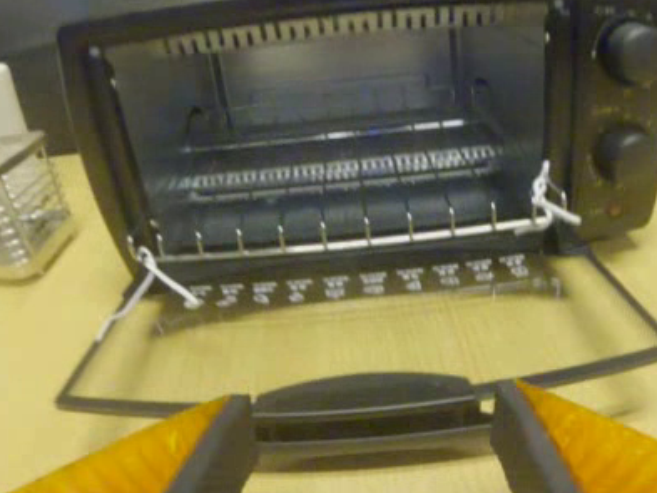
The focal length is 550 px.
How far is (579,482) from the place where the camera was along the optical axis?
0.094 m

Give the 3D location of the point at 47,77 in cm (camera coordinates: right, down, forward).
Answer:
(-39.2, -24.5, 62.9)

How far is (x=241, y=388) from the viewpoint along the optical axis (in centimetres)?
28.4

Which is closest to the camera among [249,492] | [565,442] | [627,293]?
[565,442]

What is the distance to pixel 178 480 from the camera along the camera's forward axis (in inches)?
4.20

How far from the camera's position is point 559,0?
234mm

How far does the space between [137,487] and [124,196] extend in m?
0.262

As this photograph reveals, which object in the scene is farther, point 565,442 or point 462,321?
point 462,321

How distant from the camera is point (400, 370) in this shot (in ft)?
0.918

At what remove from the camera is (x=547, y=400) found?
0.135m

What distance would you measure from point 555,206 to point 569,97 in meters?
0.075

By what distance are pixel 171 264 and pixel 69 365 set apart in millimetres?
104

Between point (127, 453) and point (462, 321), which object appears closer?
point (127, 453)

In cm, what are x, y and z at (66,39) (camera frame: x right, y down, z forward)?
(-15.0, -12.4, 25.3)

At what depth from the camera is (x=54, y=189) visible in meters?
0.453

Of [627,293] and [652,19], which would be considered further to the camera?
[627,293]

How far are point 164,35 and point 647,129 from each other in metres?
0.288

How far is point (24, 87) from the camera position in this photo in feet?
2.074

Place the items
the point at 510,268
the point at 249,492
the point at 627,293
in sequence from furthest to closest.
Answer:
the point at 510,268 → the point at 627,293 → the point at 249,492

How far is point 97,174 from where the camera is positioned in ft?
1.026

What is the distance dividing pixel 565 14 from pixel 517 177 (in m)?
0.137

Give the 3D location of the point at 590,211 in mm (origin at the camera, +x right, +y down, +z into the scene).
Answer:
(166, -20, 310)

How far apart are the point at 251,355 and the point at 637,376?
214 millimetres
